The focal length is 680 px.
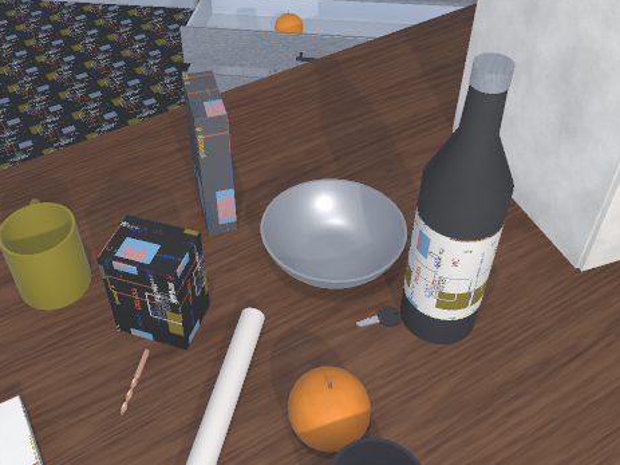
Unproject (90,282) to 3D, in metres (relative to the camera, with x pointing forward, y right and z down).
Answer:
(0.749, -0.247, 0.056)

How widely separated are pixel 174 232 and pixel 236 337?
0.396ft

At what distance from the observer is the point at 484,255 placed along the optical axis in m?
0.617

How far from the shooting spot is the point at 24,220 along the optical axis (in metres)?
0.718

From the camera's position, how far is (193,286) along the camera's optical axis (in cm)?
66.6

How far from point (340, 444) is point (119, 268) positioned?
9.89 inches

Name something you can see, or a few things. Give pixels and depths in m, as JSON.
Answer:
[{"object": "key", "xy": [383, 318], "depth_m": 0.722}, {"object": "box", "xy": [156, 280], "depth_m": 0.621}, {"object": "bottle", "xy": [461, 213], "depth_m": 0.576}, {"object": "mug", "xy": [51, 268], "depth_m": 0.681}]

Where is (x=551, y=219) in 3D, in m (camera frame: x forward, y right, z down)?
(0.797, 0.270, -0.016)

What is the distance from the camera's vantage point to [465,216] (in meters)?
0.577

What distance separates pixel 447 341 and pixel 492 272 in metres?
0.115

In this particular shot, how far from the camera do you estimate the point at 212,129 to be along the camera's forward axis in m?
0.697

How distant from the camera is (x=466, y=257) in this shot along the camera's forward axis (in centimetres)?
61.3

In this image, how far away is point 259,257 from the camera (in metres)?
0.781

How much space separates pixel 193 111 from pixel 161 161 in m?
0.224

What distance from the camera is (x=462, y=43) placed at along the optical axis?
3.664 ft
